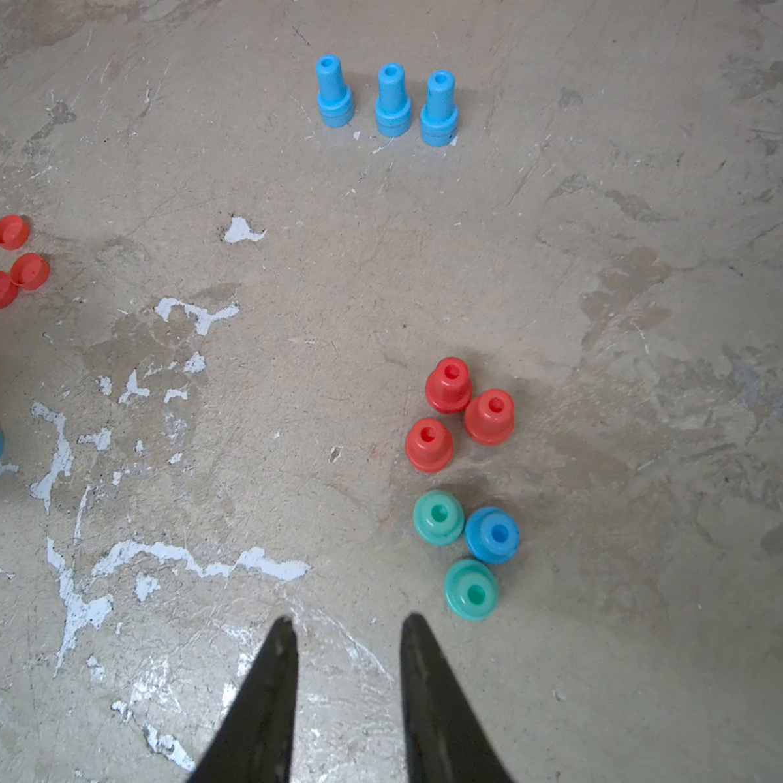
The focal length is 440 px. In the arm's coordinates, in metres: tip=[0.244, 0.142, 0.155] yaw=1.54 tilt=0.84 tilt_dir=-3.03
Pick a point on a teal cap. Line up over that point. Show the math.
Teal cap: pixel (436, 512)
Where the gripper would land: (389, 601)
Offset right in the image: about 0.026 m
Offset up in the image: about 0.038 m
Image right, in the arm's axes = (cos(yaw), sin(yaw)) = (cos(1.54), sin(1.54)) = (0.031, 1.000)
Image up, in the arm's axes = (-sin(yaw), cos(yaw)) = (-1.000, 0.031)
Move = offset right * image right + offset up * image up = 0.026 * (0.031, 1.000) + 0.038 * (-1.000, 0.031) = (-0.037, 0.027) m
New position = tip + move = (0.244, 0.142) + (-0.037, 0.027) = (0.207, 0.169) m
Distance to move = sqrt((-0.037)^2 + 0.027^2) = 0.046 m
Lined up before moving (within 0.02 m)? 0.046 >= 0.02, so no
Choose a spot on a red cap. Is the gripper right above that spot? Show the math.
Red cap: pixel (449, 387)
Where the gripper would land: (389, 601)
Offset right in the image: about 0.036 m
Offset up in the image: about 0.096 m
Image right, in the arm's axes = (cos(yaw), sin(yaw)) = (cos(1.54), sin(1.54)) = (0.031, 1.000)
Image up, in the arm's axes = (-sin(yaw), cos(yaw)) = (-1.000, 0.031)
Move = offset right * image right + offset up * image up = 0.036 * (0.031, 1.000) + 0.096 * (-1.000, 0.031) = (-0.095, 0.039) m
New position = tip + move = (0.244, 0.142) + (-0.095, 0.039) = (0.149, 0.181) m
Distance to move = sqrt((-0.095)^2 + 0.039^2) = 0.103 m
Lined up (within 0.02 m)? 0.103 >= 0.02, so no
